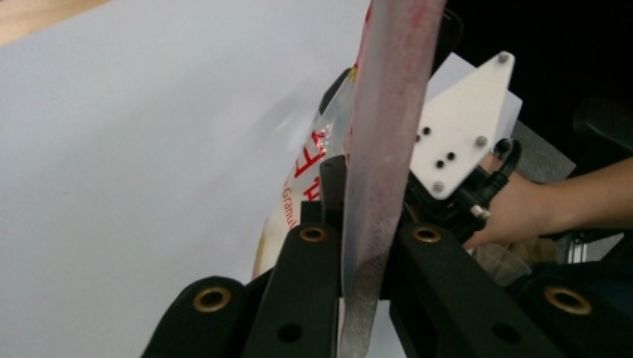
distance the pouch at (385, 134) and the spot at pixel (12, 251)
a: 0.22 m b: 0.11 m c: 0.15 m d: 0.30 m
d
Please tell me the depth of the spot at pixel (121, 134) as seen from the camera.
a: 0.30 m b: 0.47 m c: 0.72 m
a
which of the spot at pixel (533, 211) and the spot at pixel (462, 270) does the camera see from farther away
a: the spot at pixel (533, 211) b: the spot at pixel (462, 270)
a
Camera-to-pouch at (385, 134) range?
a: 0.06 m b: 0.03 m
a
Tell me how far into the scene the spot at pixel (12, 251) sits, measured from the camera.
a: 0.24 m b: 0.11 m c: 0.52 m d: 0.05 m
a
